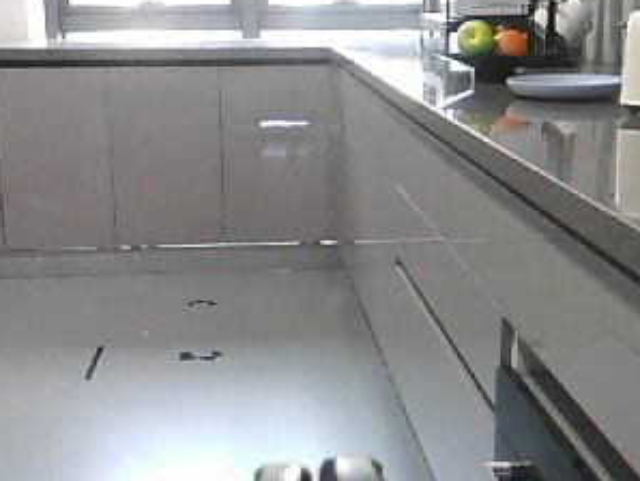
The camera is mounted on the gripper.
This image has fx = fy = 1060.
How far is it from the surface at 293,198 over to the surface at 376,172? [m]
1.23 m
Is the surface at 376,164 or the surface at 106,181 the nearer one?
the surface at 376,164
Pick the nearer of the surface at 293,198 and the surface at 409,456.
the surface at 409,456
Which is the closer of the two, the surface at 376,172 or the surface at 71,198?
the surface at 376,172
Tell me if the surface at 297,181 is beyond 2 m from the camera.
yes
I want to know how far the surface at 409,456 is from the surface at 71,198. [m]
2.02 m
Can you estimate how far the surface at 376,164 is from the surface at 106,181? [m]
1.49 m
